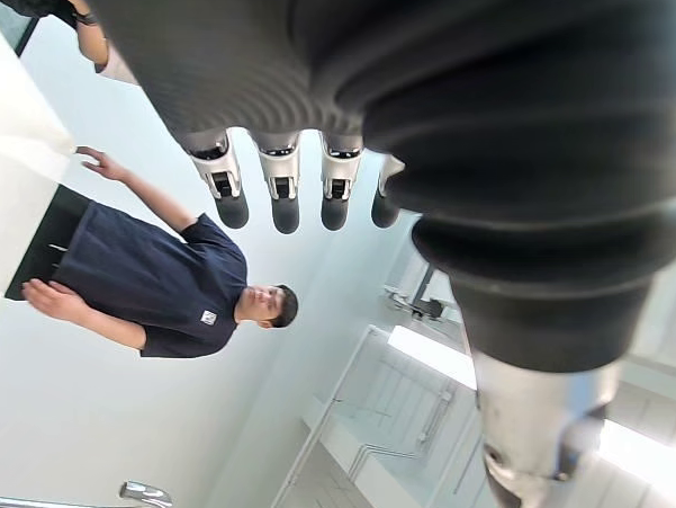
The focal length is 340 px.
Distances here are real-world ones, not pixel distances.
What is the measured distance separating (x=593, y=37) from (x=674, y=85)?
0.015 metres

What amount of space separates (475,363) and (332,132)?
7.7 cm

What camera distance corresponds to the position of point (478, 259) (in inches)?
2.84

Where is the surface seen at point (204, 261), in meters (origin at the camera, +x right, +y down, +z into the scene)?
(-0.431, 0.026, 1.099)

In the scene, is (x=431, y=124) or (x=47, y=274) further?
(x=47, y=274)

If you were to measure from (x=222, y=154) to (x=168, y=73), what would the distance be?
46 millimetres

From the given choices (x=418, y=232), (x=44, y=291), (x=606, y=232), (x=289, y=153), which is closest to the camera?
(x=606, y=232)

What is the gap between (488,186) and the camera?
6.0cm

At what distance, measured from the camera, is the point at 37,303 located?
0.858 m

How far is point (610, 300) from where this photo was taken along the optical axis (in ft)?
0.226

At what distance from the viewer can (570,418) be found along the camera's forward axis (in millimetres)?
85

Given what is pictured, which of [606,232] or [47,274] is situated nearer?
[606,232]

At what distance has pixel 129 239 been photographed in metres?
1.023

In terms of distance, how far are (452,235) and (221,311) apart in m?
1.131

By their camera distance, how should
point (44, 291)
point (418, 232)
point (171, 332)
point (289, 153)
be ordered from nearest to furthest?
point (418, 232) < point (289, 153) < point (44, 291) < point (171, 332)

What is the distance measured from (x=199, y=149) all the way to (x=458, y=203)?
8.5 centimetres

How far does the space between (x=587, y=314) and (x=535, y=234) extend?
0.023 m

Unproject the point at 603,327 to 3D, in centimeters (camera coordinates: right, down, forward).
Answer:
(5.7, 1.6, 7.2)

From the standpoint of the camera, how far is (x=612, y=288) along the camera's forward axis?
0.217ft

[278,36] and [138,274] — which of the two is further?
[138,274]

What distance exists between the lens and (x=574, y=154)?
0.178ft

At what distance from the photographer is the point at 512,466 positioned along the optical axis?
0.111 metres

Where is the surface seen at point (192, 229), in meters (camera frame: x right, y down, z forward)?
(-0.490, -0.083, 1.157)
